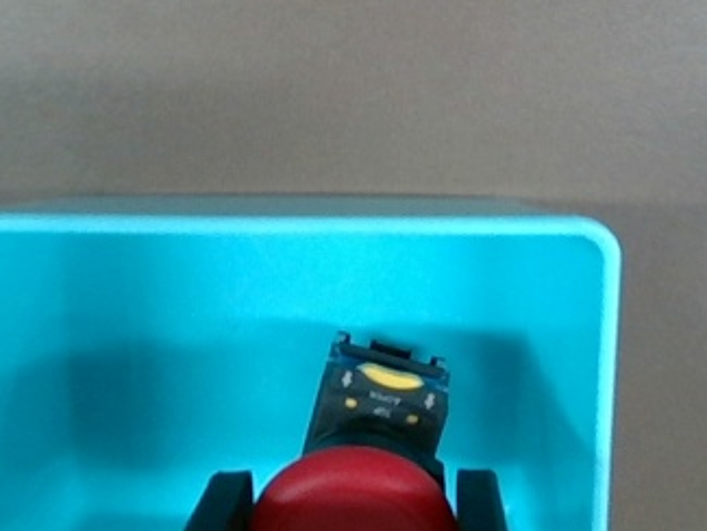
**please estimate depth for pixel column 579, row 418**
17.8 cm.

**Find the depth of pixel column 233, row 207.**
22.0 cm.

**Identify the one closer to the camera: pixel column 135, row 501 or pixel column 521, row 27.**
Pixel column 521, row 27.

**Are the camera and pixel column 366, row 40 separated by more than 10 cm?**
Yes.

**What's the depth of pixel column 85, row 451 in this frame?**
24.6 cm.

